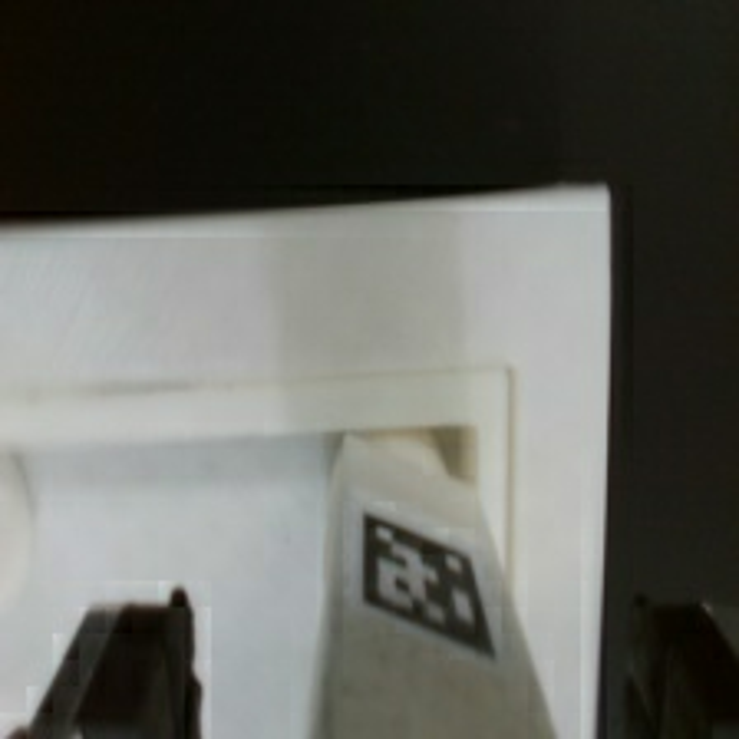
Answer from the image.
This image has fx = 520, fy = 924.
nearer the camera, the leg at (x=420, y=588) or pixel (x=506, y=522) - The leg at (x=420, y=588).
depth of pixel (x=107, y=516) - 14.1 centimetres.
the tabletop at (x=265, y=364) depth (from camera) - 11.2 centimetres.
the leg at (x=420, y=588) distance from pixel (x=47, y=420) - 8.4 centimetres.
dist pixel (x=31, y=658) to pixel (x=384, y=189) - 12.2 centimetres.
